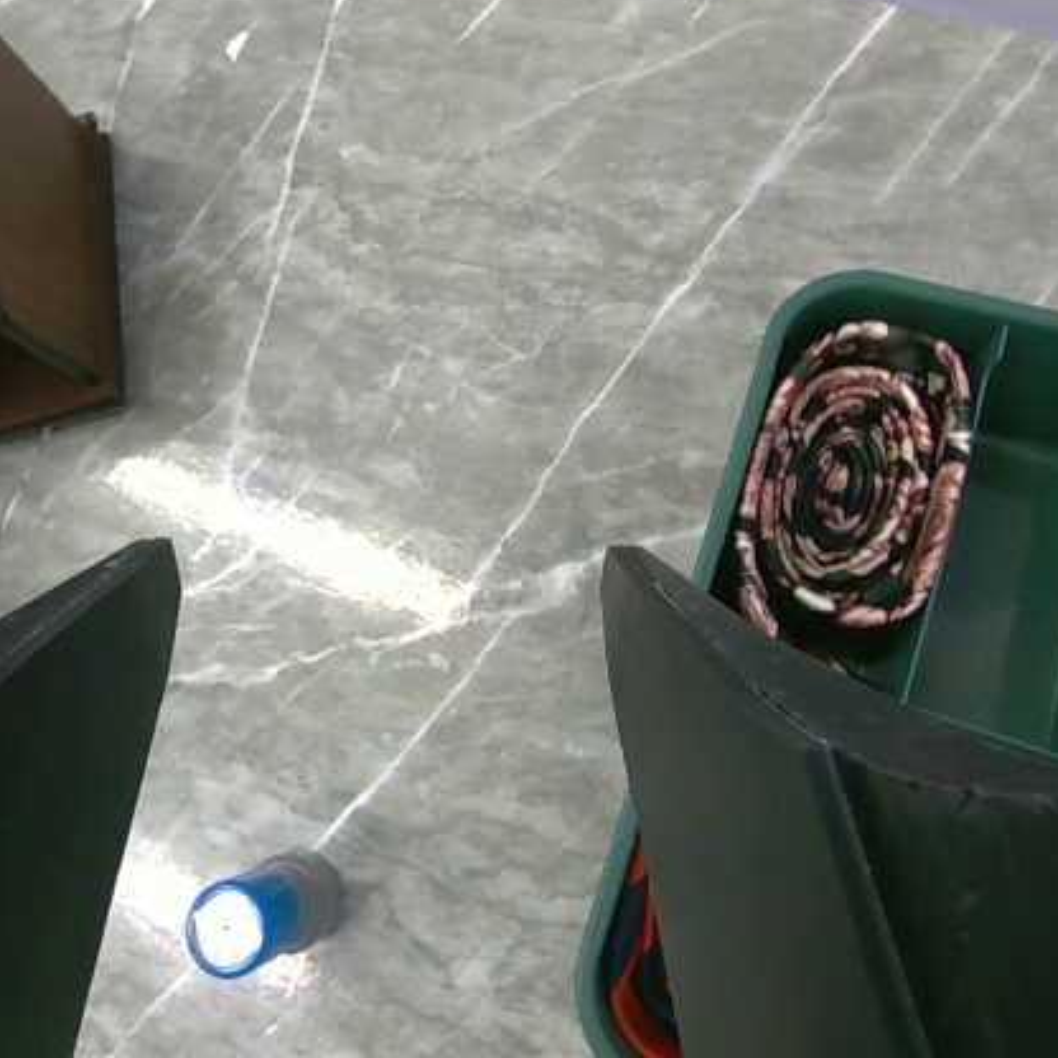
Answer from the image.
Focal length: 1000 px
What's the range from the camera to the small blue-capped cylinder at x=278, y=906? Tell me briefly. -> From the lens, the small blue-capped cylinder at x=278, y=906 is about 308 millimeters away.
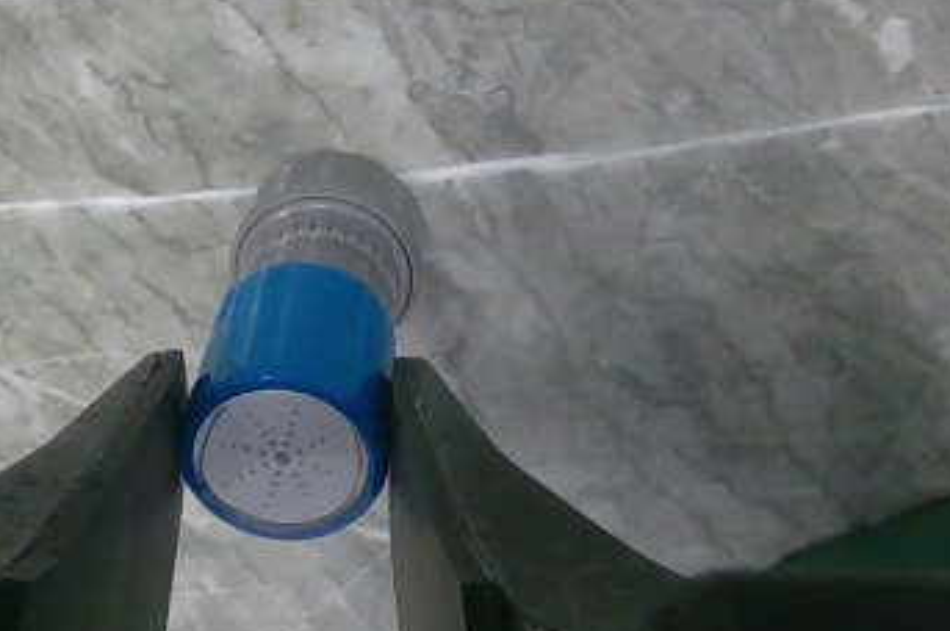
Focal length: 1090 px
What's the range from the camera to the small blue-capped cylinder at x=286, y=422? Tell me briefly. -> From the lens, the small blue-capped cylinder at x=286, y=422 is about 135 millimeters away.
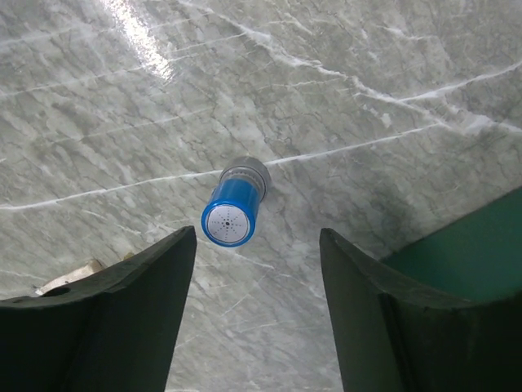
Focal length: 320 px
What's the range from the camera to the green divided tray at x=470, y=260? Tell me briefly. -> From the lens, the green divided tray at x=470, y=260 is about 182 millimeters away.
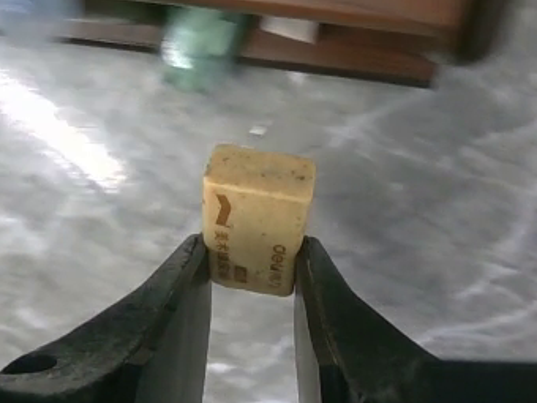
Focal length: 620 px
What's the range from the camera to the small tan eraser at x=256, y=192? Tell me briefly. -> From the lens, the small tan eraser at x=256, y=192 is about 125 millimeters away.
